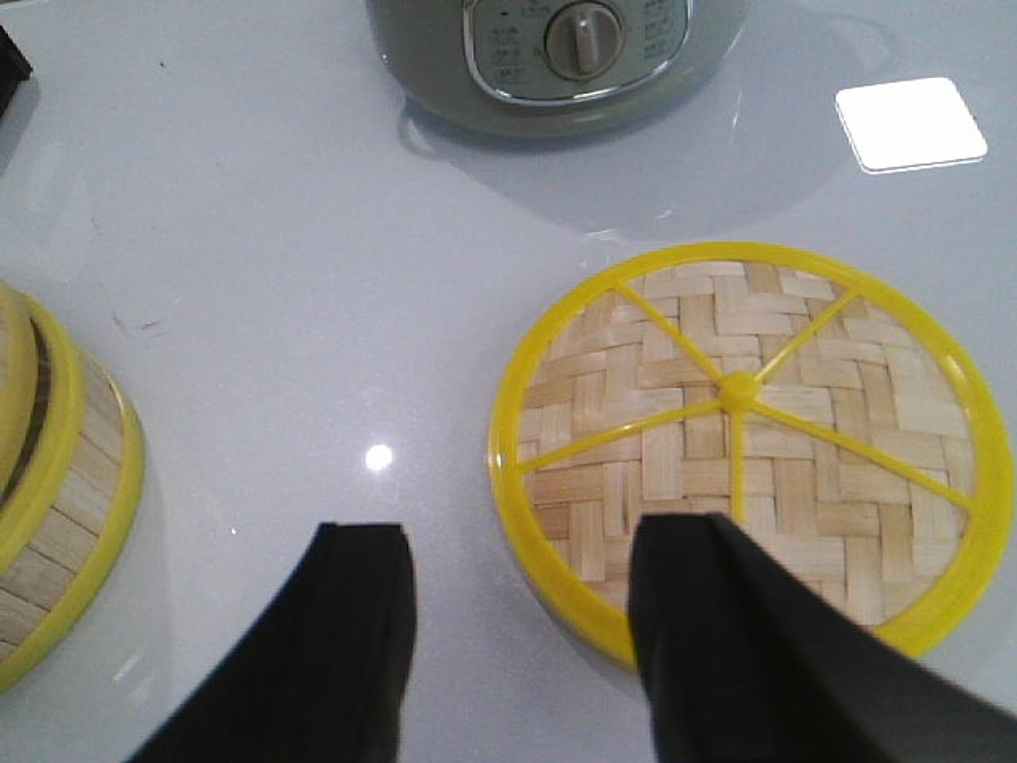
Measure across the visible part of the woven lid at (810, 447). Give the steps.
Real size ≈ 21.5 cm
Edges: (490, 459), (1004, 441)
Size in pixels = √((1004 - 490)² + (459 - 441)²) = 514 px
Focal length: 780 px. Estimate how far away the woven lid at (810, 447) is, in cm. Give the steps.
Distance = focal length × real size / size in pixels = 780 × 21.5 / 514 = 32.6 cm
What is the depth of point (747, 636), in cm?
8.1
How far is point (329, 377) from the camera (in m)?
0.42
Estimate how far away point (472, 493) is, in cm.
36.7
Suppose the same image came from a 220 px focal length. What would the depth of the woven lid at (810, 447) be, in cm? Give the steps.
Distance = focal length × real size / size in pixels = 220 × 21.5 / 514 = 9.2 cm
